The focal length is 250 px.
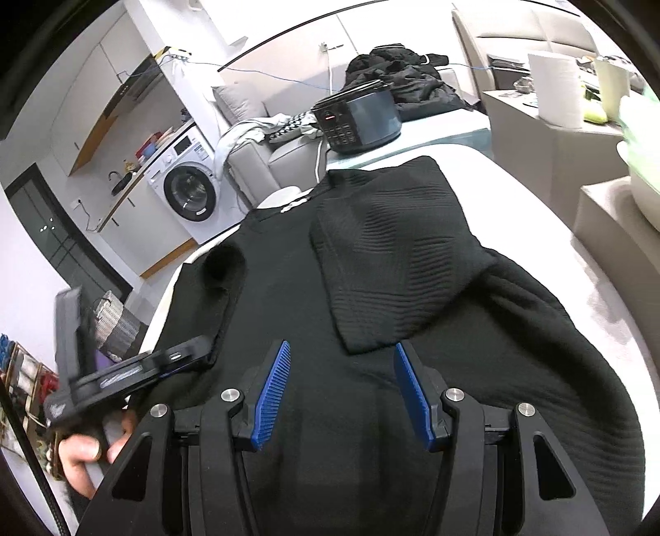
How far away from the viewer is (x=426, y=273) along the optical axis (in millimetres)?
213

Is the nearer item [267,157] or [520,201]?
[520,201]

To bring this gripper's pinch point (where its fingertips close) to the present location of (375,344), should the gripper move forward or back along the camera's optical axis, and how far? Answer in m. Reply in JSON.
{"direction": "forward", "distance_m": 0.072}

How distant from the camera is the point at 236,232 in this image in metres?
0.48

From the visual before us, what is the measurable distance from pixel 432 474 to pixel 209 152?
1990 millimetres

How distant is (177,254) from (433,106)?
269.7cm

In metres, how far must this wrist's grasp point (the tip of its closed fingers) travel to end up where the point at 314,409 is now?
0.09

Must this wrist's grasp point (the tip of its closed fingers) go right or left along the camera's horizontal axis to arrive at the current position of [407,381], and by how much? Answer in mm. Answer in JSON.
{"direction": "right", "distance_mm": 26}

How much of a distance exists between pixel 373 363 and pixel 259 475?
0.14m

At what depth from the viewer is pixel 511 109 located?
387mm

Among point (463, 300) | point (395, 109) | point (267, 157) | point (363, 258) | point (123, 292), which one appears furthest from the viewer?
point (123, 292)

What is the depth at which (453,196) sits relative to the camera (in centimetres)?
26.5

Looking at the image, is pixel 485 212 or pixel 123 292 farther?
pixel 123 292

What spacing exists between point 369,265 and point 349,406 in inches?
5.57

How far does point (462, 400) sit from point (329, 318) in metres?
0.18

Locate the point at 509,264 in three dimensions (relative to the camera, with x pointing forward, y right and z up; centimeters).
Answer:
(16.6, 13.4, 1.5)

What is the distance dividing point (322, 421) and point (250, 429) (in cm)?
12.9

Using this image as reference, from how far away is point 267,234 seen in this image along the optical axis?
409 millimetres

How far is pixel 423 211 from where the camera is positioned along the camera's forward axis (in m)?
0.26

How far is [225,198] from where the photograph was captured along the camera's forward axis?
1.75 m

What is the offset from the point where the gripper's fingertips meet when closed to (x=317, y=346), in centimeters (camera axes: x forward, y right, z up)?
(9.7, -2.1, -2.2)

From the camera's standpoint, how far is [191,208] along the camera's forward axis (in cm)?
178.8

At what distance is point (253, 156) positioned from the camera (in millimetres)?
1387

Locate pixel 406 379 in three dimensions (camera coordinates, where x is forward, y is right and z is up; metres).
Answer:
(0.095, 0.027, -0.039)

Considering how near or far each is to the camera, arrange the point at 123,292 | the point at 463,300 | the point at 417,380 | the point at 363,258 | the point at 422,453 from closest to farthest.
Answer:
1. the point at 417,380
2. the point at 422,453
3. the point at 463,300
4. the point at 363,258
5. the point at 123,292

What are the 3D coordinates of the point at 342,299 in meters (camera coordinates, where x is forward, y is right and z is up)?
(0.246, 0.003, -0.016)

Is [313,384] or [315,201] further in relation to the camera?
[315,201]
